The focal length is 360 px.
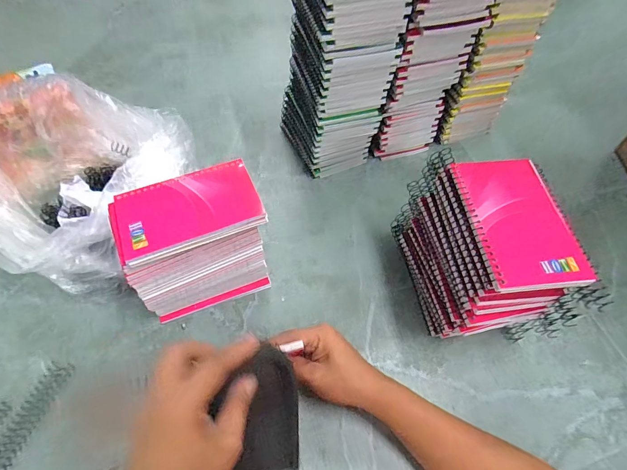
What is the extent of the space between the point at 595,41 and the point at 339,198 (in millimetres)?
676

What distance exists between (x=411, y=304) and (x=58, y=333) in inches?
15.83

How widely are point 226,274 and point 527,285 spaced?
292mm

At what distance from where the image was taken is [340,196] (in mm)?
519

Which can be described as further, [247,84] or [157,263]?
[247,84]

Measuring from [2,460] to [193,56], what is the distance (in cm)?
66.2

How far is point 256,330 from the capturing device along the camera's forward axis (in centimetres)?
41.2

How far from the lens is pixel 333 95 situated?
0.427 meters

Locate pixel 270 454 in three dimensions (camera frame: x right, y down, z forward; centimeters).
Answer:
(-3.5, 17.9, 29.6)

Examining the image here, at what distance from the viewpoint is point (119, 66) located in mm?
680

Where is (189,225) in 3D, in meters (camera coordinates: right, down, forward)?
(-0.116, -0.009, 0.341)

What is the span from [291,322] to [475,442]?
0.698ft

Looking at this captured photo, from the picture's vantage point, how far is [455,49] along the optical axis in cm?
44.0

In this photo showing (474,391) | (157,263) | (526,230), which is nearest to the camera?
(526,230)

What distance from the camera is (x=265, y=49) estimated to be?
0.703 metres

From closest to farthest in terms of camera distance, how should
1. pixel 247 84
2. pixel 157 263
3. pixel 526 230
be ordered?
pixel 526 230, pixel 157 263, pixel 247 84

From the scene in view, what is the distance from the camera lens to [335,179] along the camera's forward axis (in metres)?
0.536

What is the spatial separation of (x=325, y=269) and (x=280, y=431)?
7.79 inches

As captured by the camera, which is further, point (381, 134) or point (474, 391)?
point (381, 134)

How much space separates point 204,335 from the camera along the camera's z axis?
40.6 centimetres

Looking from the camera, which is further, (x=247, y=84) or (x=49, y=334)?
(x=247, y=84)

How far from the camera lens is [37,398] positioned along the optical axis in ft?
1.223

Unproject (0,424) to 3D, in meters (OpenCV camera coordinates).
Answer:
(-0.307, 0.186, 0.359)
